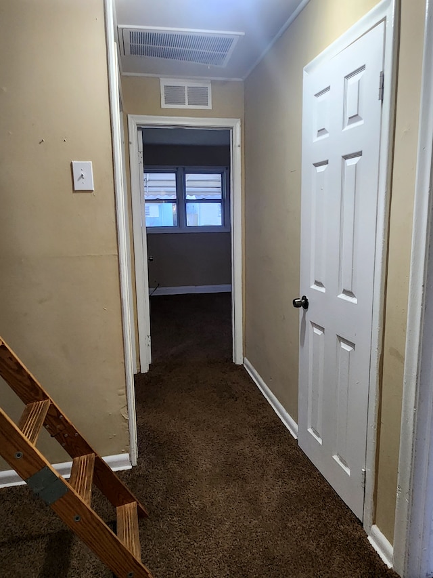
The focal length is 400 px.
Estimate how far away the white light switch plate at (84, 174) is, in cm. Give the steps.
Endpoints: (81, 161), (83, 192)
Physical size: about 14.1 cm
Size in pixels = sqrt((83 - 81)^2 + (192 - 161)^2) = 31 px
Depth = focal length * physical size / size in pixels = 400 * 14.1 / 31 = 181.9 cm
